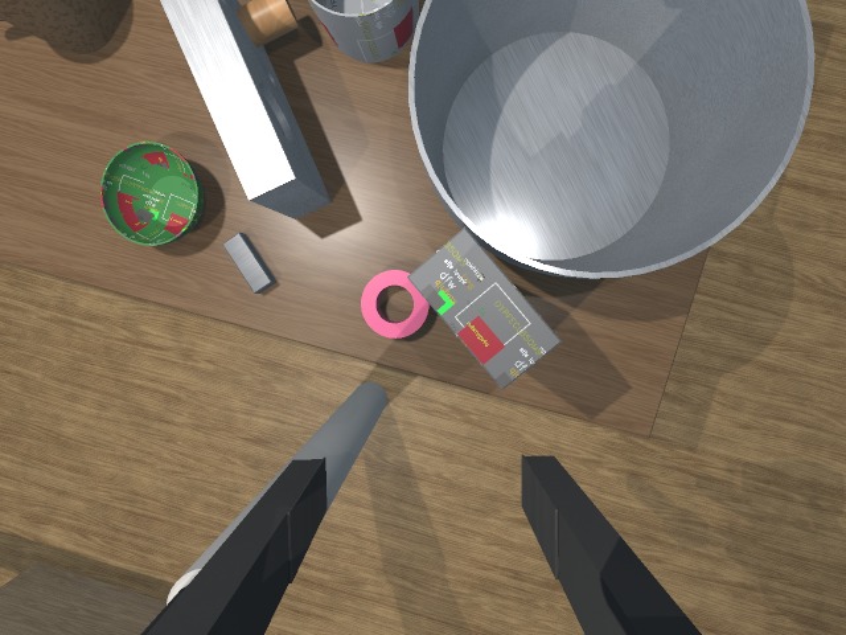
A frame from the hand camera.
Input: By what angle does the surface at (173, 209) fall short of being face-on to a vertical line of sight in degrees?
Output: 0 deg
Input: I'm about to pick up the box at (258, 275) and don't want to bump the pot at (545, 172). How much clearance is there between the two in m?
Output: 0.163 meters
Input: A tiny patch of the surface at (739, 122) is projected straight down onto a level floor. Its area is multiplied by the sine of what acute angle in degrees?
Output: 5 deg
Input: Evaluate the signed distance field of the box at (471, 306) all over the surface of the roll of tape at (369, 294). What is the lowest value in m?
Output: 0.005 meters
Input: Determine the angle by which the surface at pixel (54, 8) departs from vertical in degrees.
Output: 3 deg
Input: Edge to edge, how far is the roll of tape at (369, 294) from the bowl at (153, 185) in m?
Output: 0.150 meters
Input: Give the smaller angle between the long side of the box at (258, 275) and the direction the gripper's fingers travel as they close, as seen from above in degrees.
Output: 58 deg
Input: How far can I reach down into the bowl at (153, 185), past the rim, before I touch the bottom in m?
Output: 0.031 meters
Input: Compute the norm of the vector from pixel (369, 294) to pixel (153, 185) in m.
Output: 0.218 meters
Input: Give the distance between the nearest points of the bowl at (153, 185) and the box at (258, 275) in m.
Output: 0.025 meters
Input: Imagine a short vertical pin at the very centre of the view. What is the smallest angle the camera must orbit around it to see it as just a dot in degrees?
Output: 6 deg
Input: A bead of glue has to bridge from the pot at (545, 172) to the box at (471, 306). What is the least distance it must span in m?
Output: 0.008 meters
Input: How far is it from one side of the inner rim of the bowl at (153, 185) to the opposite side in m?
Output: 0.080 meters
